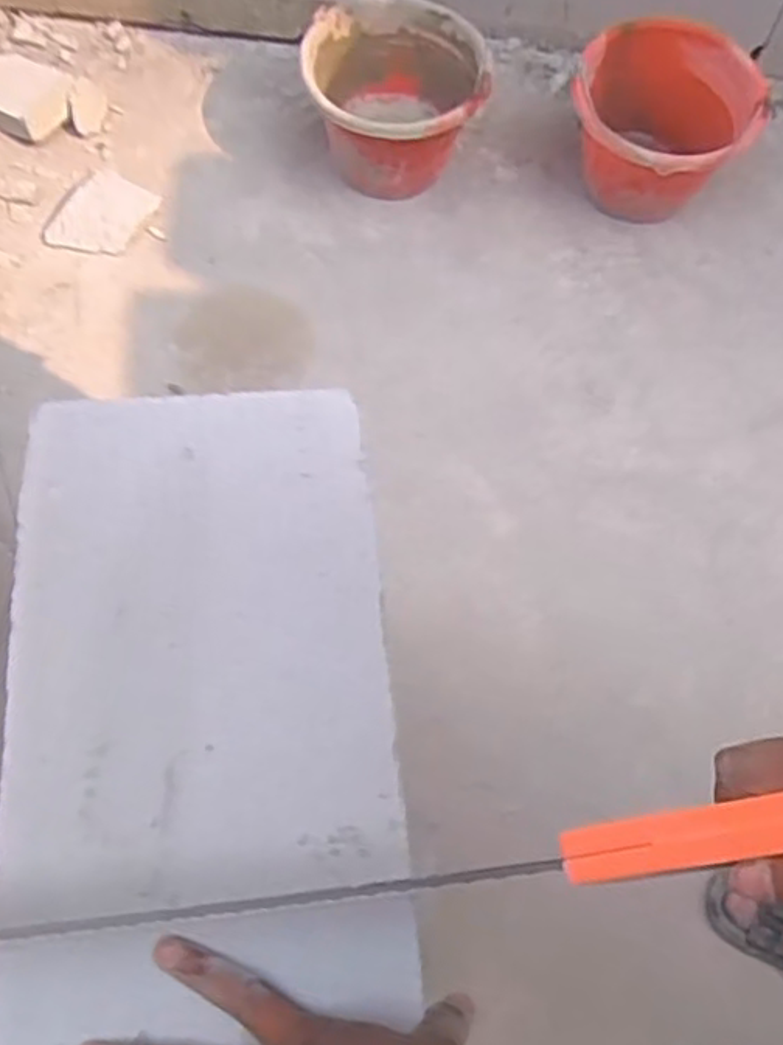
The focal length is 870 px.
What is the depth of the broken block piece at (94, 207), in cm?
120.0
